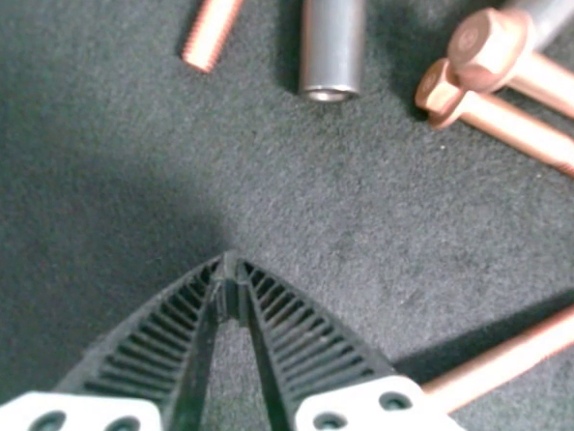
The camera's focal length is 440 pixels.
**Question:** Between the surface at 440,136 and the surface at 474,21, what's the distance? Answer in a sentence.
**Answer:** Taking depth into account, the surface at 440,136 and the surface at 474,21 are 35 millimetres apart.

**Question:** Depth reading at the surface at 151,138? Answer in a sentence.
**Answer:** The photo places the surface at 151,138 at a depth of 140 millimetres.

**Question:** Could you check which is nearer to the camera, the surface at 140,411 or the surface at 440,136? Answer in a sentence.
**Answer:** Between the surface at 140,411 and the surface at 440,136, the lens is nearest to the surface at 140,411.

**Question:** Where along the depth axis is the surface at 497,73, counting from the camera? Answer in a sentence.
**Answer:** The camera's distance to the surface at 497,73 comes out to 120 millimetres.

